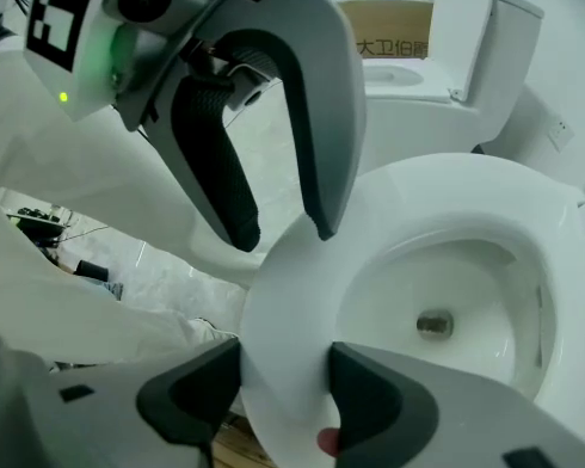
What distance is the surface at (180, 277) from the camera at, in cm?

Approximately 94.3 centimeters.

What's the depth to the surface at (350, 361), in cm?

Approximately 6.4 centimeters.

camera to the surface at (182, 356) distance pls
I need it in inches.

Approximately 2.3 inches.

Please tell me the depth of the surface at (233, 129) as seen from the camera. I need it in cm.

Approximately 131.7 centimeters.

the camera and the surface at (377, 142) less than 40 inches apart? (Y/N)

Y.

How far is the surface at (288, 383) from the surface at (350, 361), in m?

Approximately 0.036 meters.

